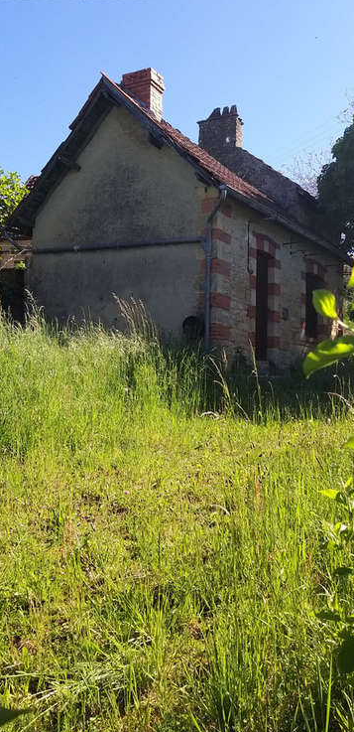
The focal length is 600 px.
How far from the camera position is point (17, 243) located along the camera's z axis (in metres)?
13.4

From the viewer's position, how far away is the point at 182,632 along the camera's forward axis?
106 inches

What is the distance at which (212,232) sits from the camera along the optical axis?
11.0 metres

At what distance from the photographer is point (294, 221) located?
14.1 meters

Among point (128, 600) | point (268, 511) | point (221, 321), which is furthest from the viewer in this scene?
point (221, 321)

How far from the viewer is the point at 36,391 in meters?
6.10

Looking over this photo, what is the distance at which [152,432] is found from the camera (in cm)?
601

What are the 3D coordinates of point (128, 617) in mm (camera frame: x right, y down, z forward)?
(-226, 1163, 2794)

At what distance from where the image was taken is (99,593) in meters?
3.07

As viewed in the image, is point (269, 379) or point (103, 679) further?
point (269, 379)

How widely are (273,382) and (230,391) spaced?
2507 millimetres

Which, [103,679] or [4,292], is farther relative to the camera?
[4,292]

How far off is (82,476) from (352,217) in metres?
14.4

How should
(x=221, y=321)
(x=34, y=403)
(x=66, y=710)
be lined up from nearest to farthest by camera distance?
(x=66, y=710) < (x=34, y=403) < (x=221, y=321)

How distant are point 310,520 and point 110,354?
492cm

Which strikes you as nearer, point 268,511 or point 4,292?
point 268,511

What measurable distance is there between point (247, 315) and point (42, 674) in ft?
33.1

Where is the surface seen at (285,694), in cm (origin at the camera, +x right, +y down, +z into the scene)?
(40, 120, 221)

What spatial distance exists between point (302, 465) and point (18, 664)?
248 centimetres

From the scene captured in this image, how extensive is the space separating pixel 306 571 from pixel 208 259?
8.69m

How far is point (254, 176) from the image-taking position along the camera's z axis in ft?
53.7

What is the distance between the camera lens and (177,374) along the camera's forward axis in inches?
327

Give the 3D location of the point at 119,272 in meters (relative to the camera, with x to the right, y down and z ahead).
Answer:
(-1.17, -1.90, 12.11)
